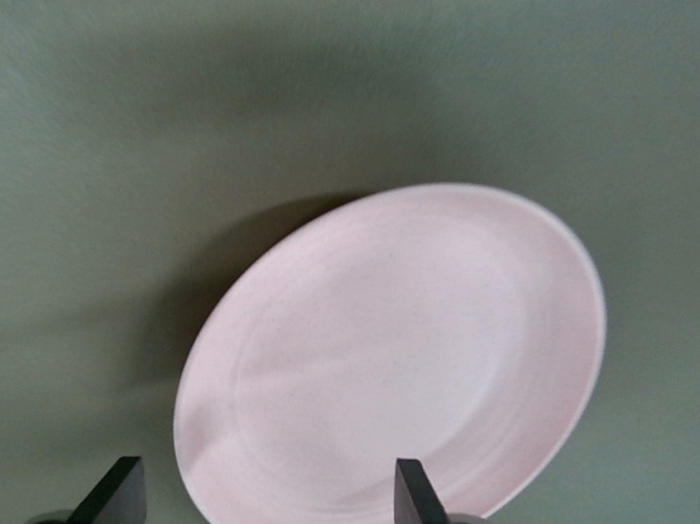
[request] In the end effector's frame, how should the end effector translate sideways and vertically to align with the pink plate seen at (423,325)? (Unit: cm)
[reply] right: 6.9, up: 4.8
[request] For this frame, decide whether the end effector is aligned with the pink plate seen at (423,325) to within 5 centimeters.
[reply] no
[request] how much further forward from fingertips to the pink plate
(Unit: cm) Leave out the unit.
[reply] 7.3
